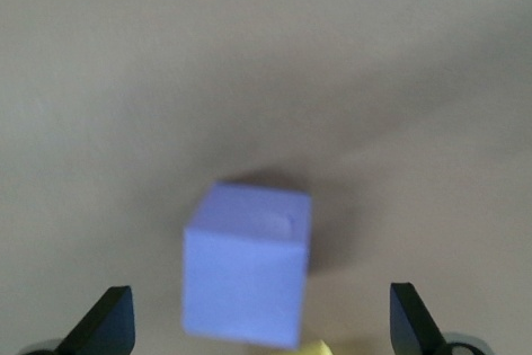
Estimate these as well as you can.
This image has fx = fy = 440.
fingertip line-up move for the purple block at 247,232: Left 0.010 meters, then up 0.005 meters.
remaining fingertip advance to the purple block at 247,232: 0.053 meters.
